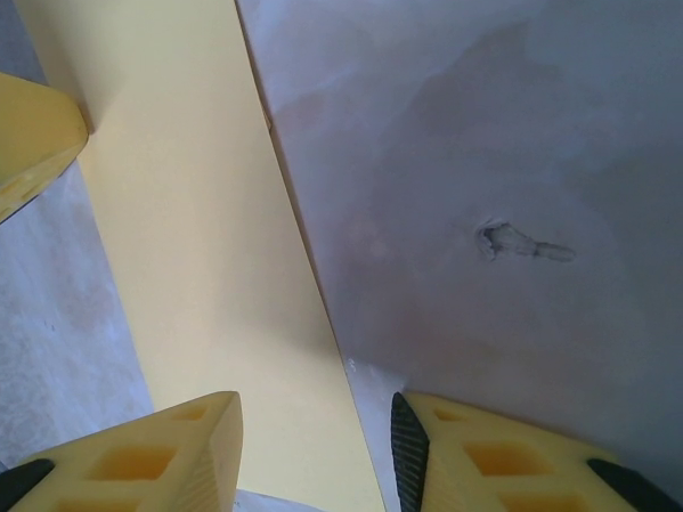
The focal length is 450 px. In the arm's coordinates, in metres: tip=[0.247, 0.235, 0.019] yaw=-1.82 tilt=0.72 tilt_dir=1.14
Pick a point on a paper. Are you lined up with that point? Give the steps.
Paper: pixel (141, 41)
Going straight down, the gripper lands at: (349, 389)
Offset right in the picture ~ -0.067 m
Offset up in the picture ~ 0.076 m
Picture right, in the arm's axes = (cos(yaw), sin(yaw)) = (cos(-1.82), sin(-1.82)) = (-0.247, -0.969)
Picture up, in the arm's axes = (-sin(yaw), cos(yaw)) = (0.969, -0.247)
Move = offset right * picture right + offset up * picture up = -0.067 * (-0.247, -0.969) + 0.076 * (0.969, -0.247) = (0.090, 0.046) m
New position = tip + move = (0.247, 0.235) + (0.090, 0.046) = (0.337, 0.281) m
Distance to move = sqrt(0.090**2 + 0.046**2) = 0.101 m
Lined up (within 0.02 m)? 0.101 >= 0.02, so no
